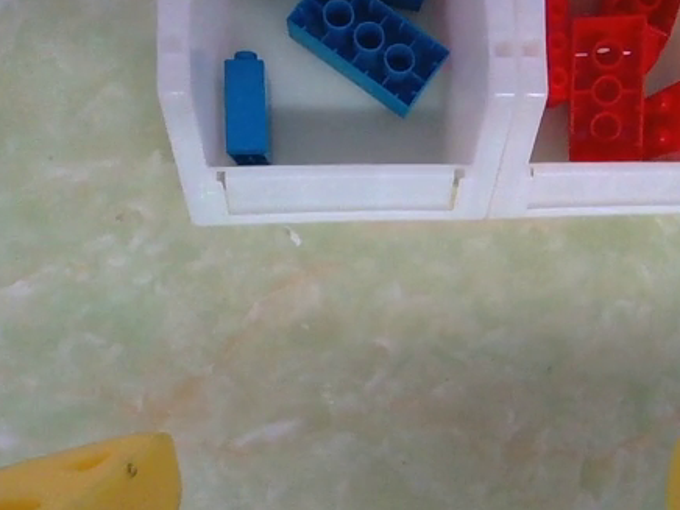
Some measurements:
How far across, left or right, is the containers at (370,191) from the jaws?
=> Left by 22 millimeters.
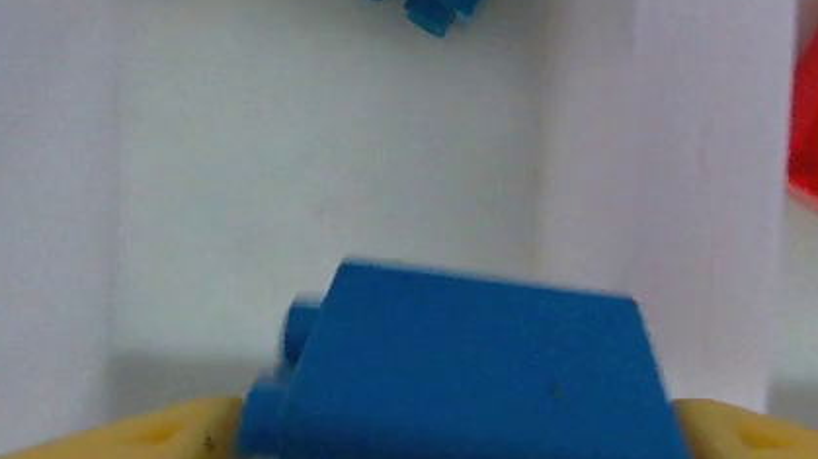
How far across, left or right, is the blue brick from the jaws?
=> Right by 2 millimeters.
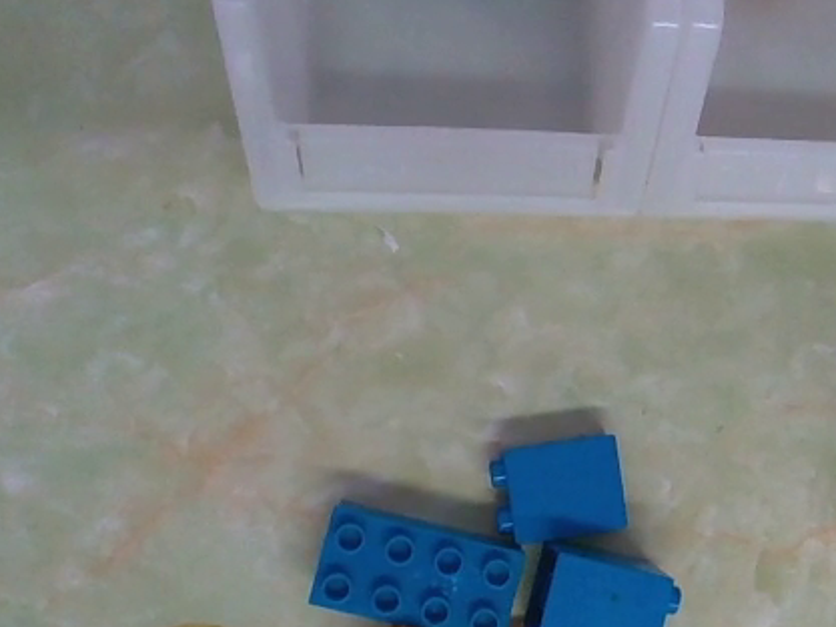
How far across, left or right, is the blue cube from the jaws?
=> Right by 6 millimeters.
